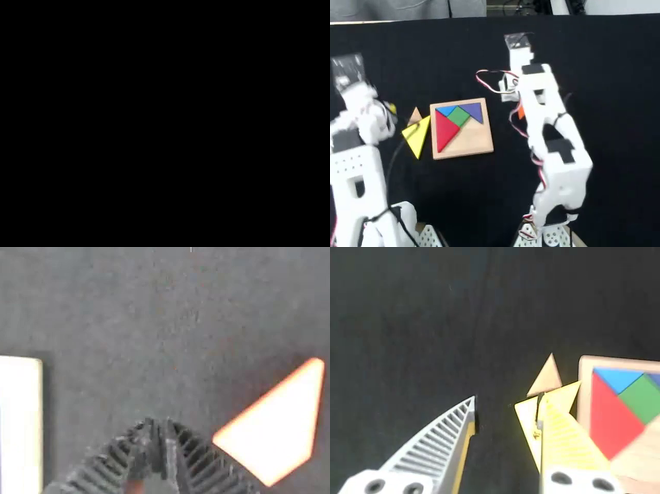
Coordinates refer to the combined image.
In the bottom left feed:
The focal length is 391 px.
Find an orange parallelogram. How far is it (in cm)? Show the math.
Position in the image: (276, 427)
Endpoints: (263, 395), (310, 455)
Apparent size = √((310 − 263)² + (455 − 395)²) = 76 px
Physical size ≈ 3.1 cm
Distance = focal length × physical size ÷ apparent size = 391 × 3.1 ÷ 76 = 15.9 cm
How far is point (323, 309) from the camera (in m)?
0.146
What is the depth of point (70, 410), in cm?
15.6
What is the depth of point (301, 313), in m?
0.146
